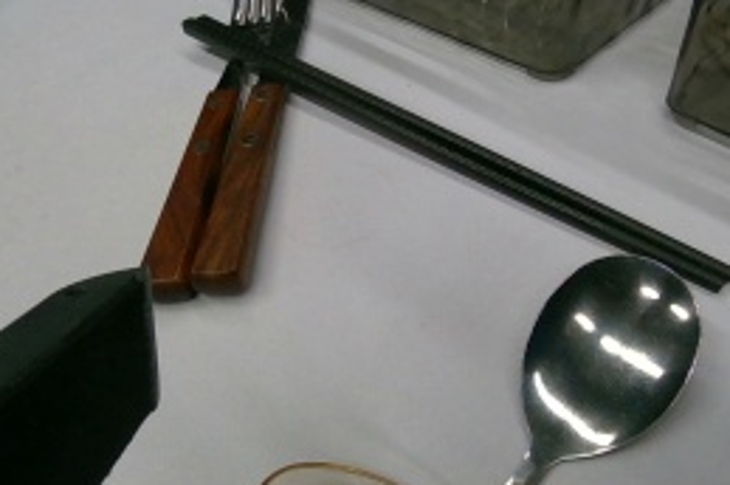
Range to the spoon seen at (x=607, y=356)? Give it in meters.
About 0.141 meters from the camera.

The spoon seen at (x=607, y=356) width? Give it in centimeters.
About 3.4 centimeters, judging by the image.

